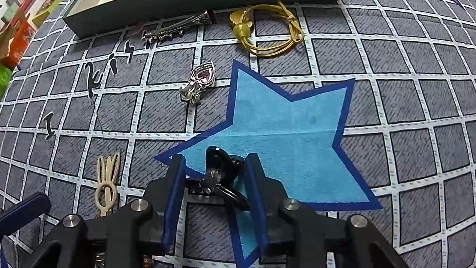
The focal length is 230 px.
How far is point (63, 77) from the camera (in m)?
0.211
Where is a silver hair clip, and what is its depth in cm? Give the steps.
Position in the image: (201, 78)
Opposite edges: (184, 101), (213, 63)
Size in pixels = √((213 - 184)² + (101 - 63)²) = 48 px
Physical size ≈ 3.5 cm
Distance = focal length · physical size / size in pixels = 230 · 3.5 / 48 = 16.8 cm
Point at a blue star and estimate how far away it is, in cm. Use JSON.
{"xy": [293, 132], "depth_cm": 13.3}
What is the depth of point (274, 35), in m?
0.172
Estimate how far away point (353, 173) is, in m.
0.112
